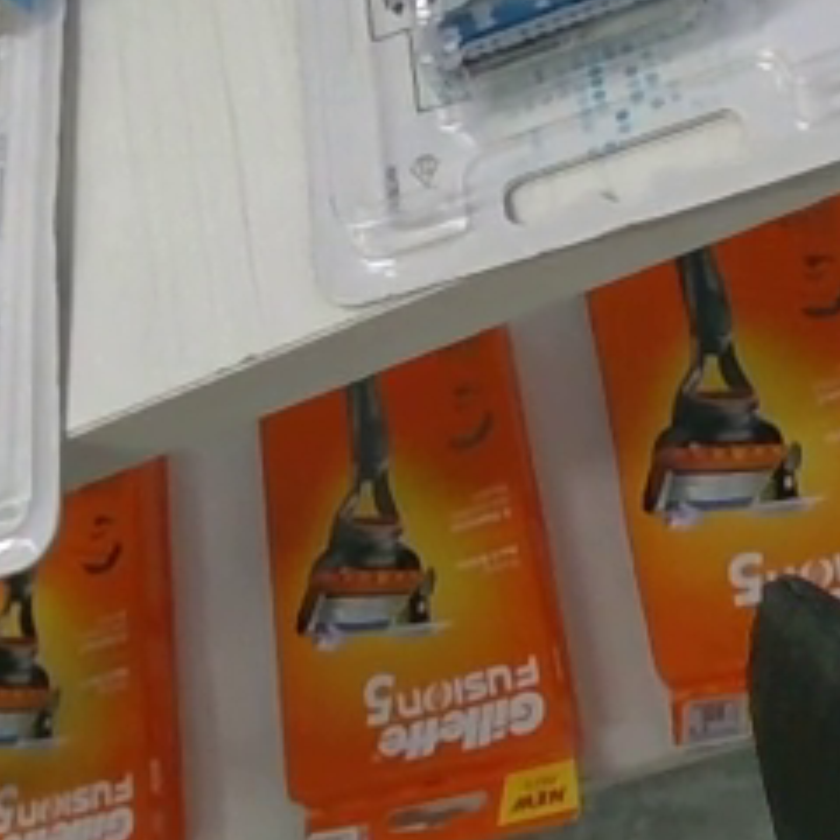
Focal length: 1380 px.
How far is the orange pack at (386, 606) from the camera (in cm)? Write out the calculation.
Physical span ≈ 10.2 cm
Opposite edges: (279, 625), (552, 579)
Apparent span = sqrt((552 - 279)^2 + (625 - 579)^2) = 277 px
Distance = focal length * physical span / apparent span = 1380 * 10.2 / 277 = 50.8 cm
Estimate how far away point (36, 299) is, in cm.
23.9
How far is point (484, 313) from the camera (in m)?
0.215
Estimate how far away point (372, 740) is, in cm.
46.6
